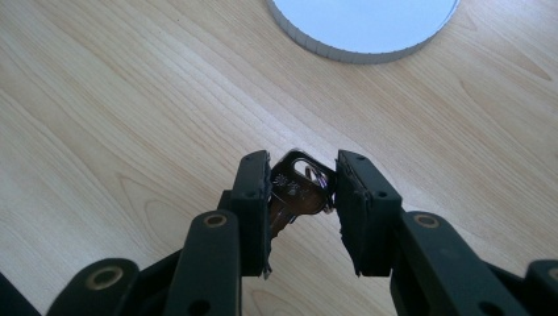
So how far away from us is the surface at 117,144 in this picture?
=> 8.6 inches
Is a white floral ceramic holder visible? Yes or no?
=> No
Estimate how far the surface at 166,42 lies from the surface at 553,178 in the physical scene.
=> 12.8 inches
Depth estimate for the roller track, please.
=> I'd need a view that shows the roller track, and this one doesn't.
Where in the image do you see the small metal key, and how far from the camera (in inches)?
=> 296,192, 3.9 inches
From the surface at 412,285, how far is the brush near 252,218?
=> I can't see the brush here.
